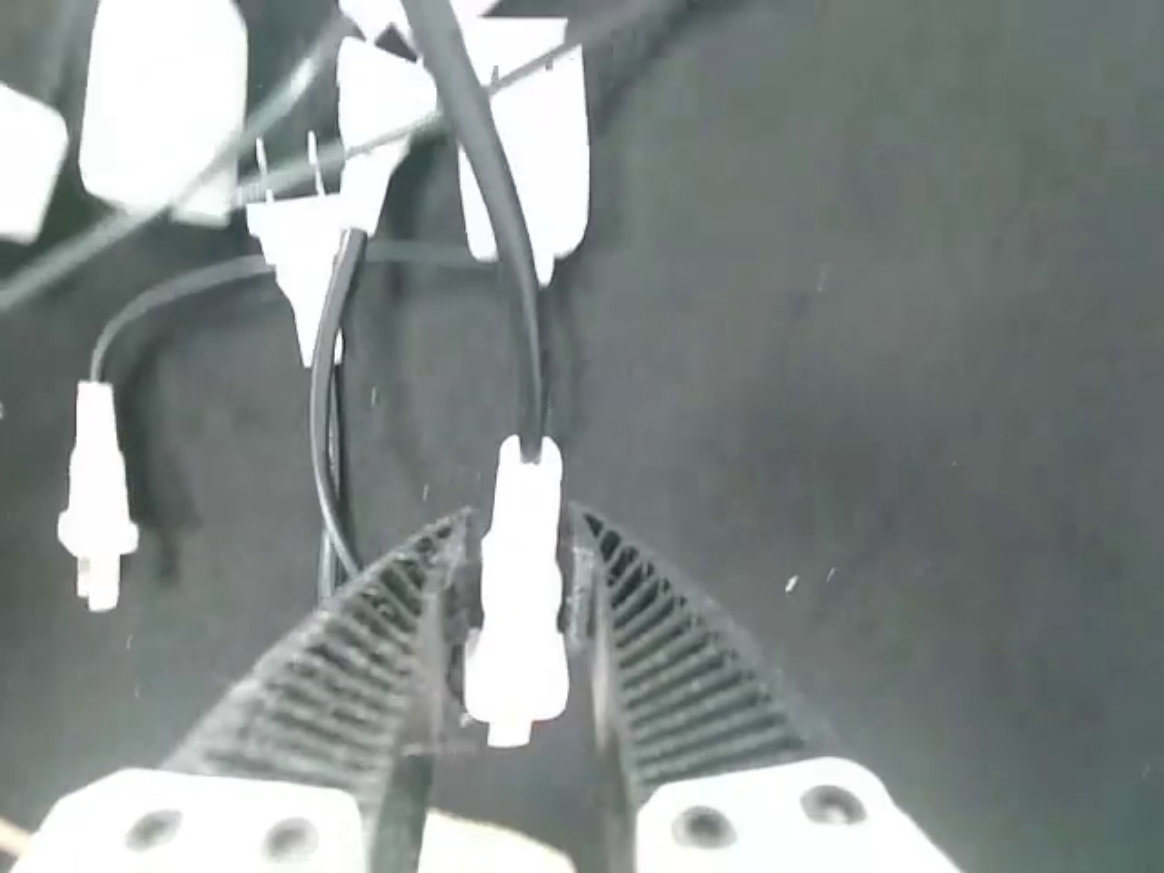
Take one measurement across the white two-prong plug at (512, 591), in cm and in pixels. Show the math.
True span ≈ 1.2 cm
Endpoints: (481, 591), (562, 591)
Apparent span = 562 − 481 = 81 px
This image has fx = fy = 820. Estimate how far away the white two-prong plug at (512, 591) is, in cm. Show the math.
Depth = focal length × true span ÷ apparent span = 820 × 1.2 ÷ 81 = 12.1 cm
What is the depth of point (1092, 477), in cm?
23.4
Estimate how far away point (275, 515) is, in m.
0.22
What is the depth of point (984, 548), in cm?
23.4
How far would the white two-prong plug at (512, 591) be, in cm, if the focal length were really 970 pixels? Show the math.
Depth = focal length × true span ÷ apparent span = 970 × 1.2 ÷ 81 = 14.4 cm
